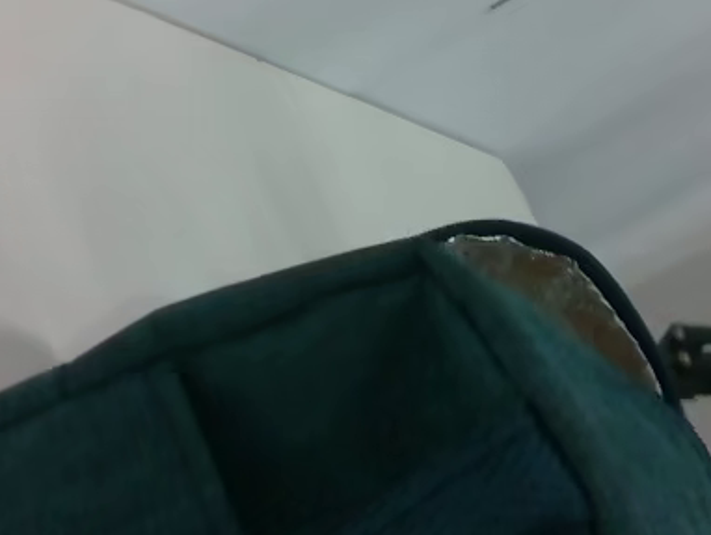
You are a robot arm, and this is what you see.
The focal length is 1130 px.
Q1. What distance is pixel (334, 8) from the camera at? (in m)
A1. 0.592 m

Q2. Checking: how far is pixel (280, 120) from my camera right now? (in m)
A2. 0.605 m

Q3. What's the distance to pixel (380, 239) from the camera position? (in m)
A3. 0.648 m

Q4. What's the depth of pixel (661, 289) in this frame? (in m)
A4. 1.683 m

Q5. the depth at pixel (168, 228)? (in m)
A5. 0.471 m

